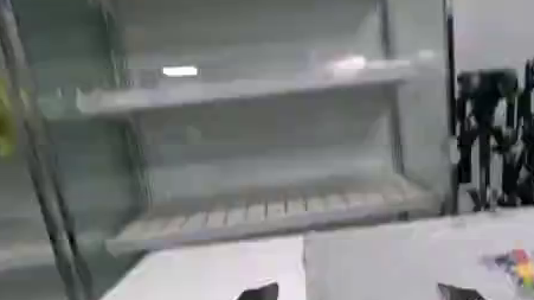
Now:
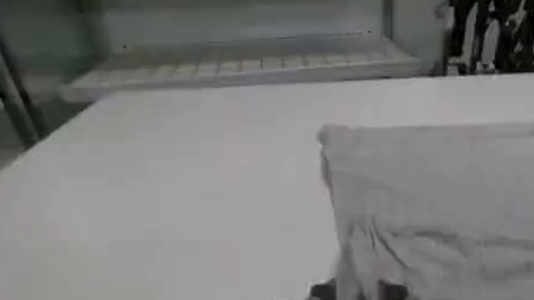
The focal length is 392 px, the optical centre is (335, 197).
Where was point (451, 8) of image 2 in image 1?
[455, 144]
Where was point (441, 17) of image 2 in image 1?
[446, 152]
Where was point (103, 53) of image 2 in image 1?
[145, 205]
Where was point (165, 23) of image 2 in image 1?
[200, 174]
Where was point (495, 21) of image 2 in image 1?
[497, 153]
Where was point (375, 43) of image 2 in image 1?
[390, 179]
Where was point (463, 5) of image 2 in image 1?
[465, 140]
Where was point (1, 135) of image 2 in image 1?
[48, 286]
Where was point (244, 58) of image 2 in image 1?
[270, 202]
